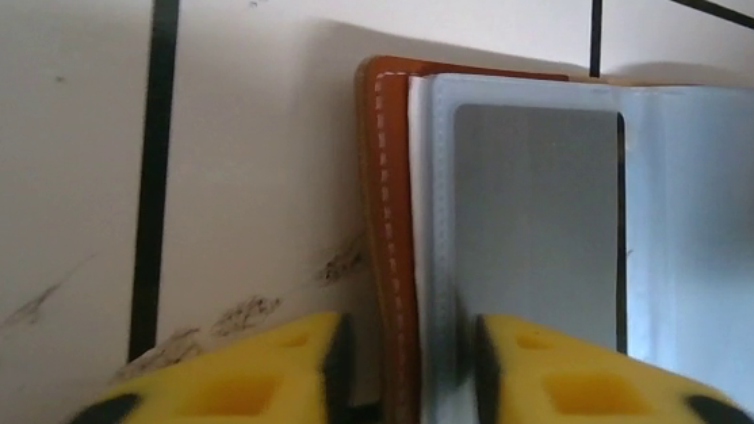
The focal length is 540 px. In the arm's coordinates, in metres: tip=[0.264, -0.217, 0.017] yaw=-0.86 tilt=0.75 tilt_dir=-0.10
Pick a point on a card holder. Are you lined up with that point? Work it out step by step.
Card holder: pixel (382, 222)
Going straight down, the gripper lands at: (412, 337)
Offset right in the image ≈ -0.007 m
Offset up in the image ≈ 0.021 m
Image right, in the arm's axes = (cos(yaw), sin(yaw)) = (cos(-0.86), sin(-0.86)) = (0.652, -0.758)
Image up, in the arm's axes = (-sin(yaw), cos(yaw)) = (0.758, 0.652)
Move = offset right · image right + offset up · image up = -0.007 · (0.652, -0.758) + 0.021 · (0.758, 0.652) = (0.011, 0.019) m
Goal = tip + move = (0.264, -0.217) + (0.011, 0.019) = (0.275, -0.198) m
Distance to move = √(0.011² + 0.019²) = 0.022 m
Lined up (within 0.02 m)? 0.022 ≥ 0.02, so no
